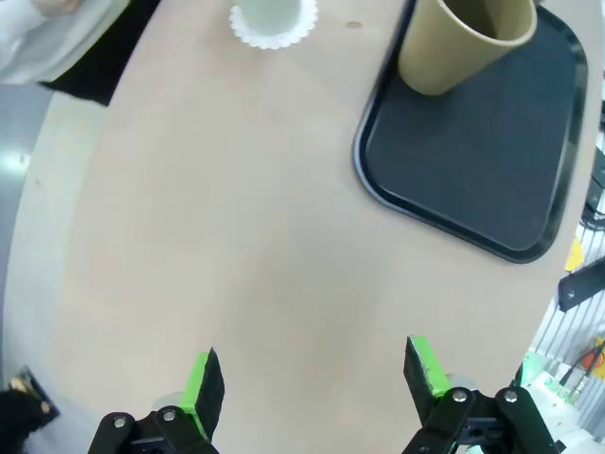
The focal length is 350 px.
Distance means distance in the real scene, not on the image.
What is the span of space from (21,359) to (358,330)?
197.1cm

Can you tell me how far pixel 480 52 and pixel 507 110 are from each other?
0.176m

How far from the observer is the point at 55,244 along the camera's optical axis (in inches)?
50.55

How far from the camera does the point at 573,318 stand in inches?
19.14

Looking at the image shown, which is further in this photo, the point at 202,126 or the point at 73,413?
the point at 73,413

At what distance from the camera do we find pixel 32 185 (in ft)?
4.193

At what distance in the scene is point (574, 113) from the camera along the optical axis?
327mm

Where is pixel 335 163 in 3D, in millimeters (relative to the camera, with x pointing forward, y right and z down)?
(346, 33, -65)

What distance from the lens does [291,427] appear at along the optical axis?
1.204ft

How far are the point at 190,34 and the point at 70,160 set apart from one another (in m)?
1.290

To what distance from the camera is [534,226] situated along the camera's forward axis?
340 millimetres

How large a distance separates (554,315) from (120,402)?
2.338ft

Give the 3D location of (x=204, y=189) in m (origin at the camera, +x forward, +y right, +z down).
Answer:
(0.352, -0.104, -0.039)

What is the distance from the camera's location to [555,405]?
39.3 centimetres

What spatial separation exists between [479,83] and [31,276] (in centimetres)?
184.6

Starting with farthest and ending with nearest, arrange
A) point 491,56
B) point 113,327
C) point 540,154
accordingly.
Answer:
point 113,327 > point 540,154 > point 491,56

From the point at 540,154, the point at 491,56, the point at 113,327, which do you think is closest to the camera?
the point at 491,56

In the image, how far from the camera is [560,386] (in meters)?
0.439

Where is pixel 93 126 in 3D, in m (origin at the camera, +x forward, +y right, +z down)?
(1.256, -0.904, -0.439)

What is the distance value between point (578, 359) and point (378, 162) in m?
0.597

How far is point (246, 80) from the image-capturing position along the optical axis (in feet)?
1.126

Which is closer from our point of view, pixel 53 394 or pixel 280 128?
pixel 280 128

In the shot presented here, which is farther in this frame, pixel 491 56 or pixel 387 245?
pixel 387 245
